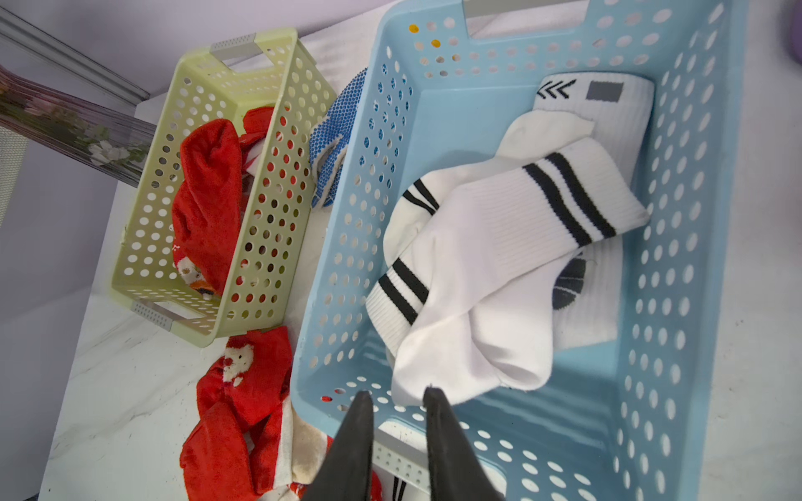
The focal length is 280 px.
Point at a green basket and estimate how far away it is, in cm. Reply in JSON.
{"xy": [210, 92], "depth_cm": 39.1}
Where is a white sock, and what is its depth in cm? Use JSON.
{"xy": [511, 221], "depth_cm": 19.0}
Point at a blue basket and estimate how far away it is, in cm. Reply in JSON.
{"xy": [602, 435], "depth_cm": 18.8}
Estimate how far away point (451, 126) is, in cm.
27.3
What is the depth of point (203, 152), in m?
0.289
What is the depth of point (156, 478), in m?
0.355
